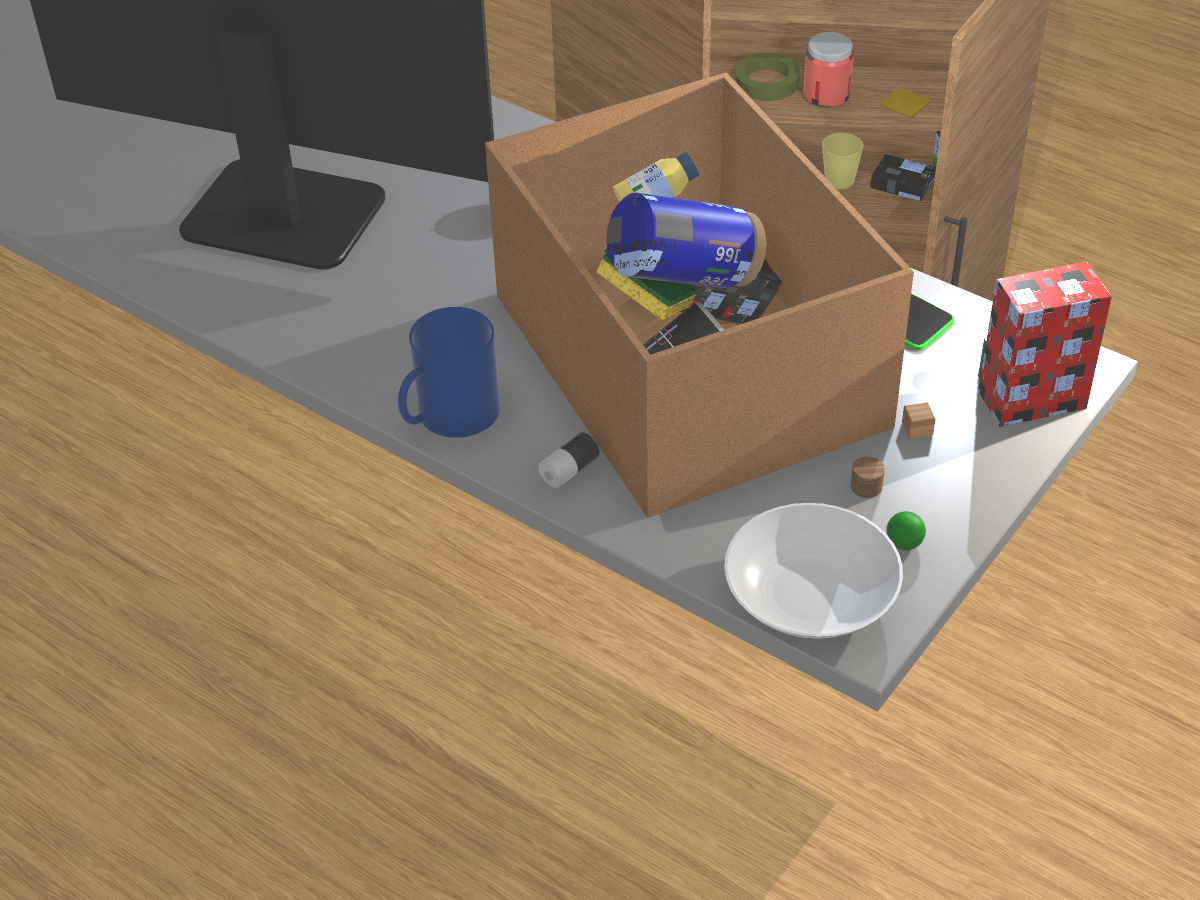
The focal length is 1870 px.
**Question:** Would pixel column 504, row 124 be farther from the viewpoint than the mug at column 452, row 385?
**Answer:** Yep

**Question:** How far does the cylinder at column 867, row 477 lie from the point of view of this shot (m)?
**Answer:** 1.95

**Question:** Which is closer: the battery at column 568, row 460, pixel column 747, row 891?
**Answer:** battery at column 568, row 460

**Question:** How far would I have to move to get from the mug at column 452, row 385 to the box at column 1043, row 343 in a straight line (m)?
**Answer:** 0.62

